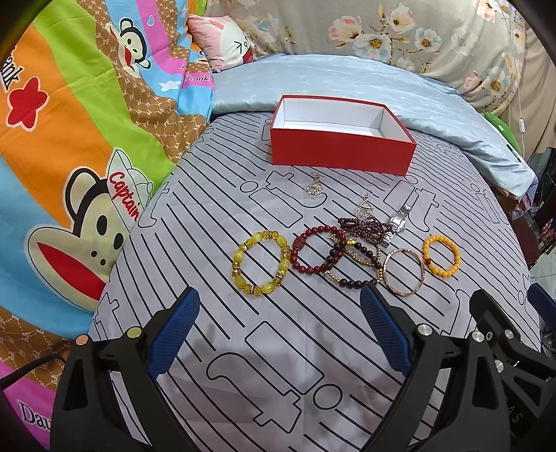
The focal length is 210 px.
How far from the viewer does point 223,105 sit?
18.45 inches

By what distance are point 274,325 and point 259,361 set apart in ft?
0.123

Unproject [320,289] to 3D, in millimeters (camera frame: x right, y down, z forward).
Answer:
(43, 64, 208)

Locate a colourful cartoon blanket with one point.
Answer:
[70,146]

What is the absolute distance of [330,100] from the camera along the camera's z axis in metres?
0.391

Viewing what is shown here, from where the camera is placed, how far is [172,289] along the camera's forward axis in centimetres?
20.9

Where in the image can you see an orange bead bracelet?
(441,255)

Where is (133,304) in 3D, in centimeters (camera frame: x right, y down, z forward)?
(-16.7, 9.0, 19.4)

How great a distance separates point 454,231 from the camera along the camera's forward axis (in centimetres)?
23.6

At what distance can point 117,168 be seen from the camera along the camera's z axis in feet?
0.775

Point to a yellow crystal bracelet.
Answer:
(261,264)

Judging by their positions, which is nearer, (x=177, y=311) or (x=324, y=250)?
(x=177, y=311)

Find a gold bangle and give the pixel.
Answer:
(403,266)

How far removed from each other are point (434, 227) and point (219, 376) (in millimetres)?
319

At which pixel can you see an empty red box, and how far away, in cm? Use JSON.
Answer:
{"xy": [342, 137], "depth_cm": 27.9}

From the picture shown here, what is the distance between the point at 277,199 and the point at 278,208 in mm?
15

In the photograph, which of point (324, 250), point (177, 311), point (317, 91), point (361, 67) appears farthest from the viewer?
point (361, 67)

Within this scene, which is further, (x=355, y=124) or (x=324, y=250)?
(x=355, y=124)

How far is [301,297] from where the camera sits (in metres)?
0.203

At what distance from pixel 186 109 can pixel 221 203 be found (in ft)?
1.147

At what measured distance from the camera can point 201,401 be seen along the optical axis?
5.33 inches

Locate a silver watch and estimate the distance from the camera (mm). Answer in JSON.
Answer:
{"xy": [398, 218], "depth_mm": 253}

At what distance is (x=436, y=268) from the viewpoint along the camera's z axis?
203 millimetres
